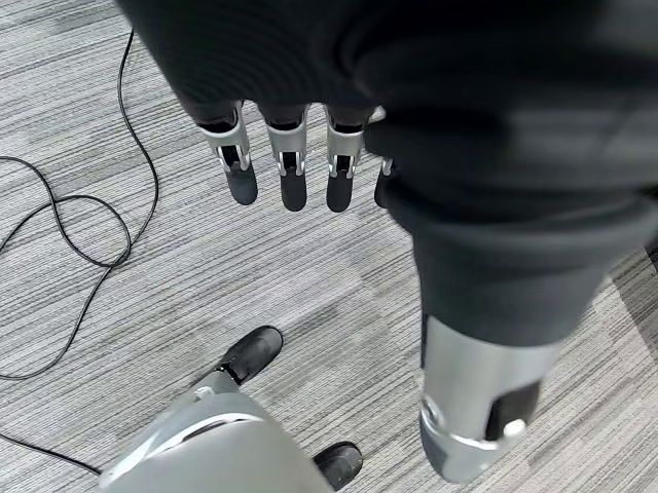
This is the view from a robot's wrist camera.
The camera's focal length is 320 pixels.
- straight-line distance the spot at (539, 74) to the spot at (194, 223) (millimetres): 634
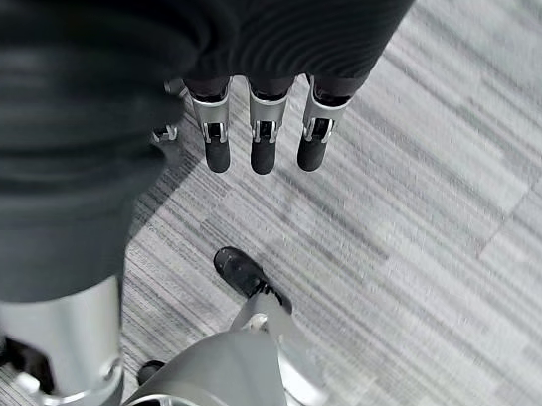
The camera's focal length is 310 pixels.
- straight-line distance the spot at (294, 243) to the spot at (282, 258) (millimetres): 37
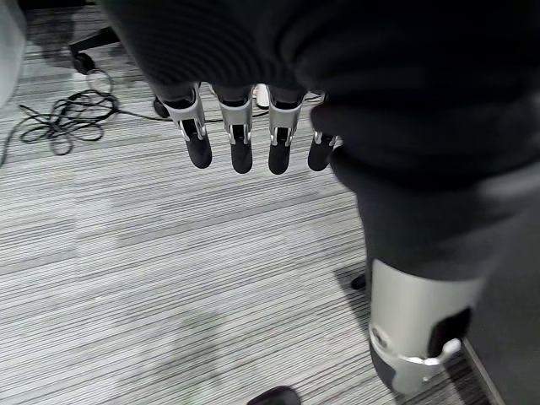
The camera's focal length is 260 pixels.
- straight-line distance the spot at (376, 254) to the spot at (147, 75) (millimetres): 86
